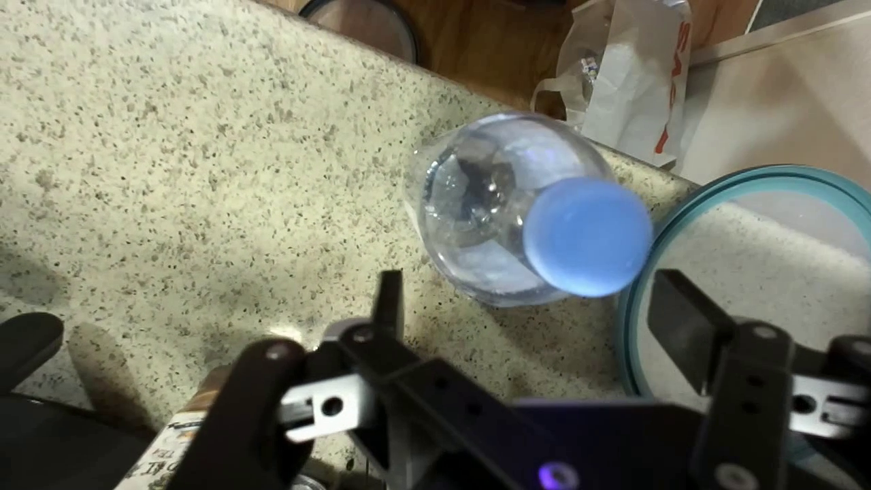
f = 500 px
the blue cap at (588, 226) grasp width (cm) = 3.3
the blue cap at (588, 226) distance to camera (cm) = 13.0
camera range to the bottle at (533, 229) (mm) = 137
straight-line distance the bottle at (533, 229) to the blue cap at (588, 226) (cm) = 1.5
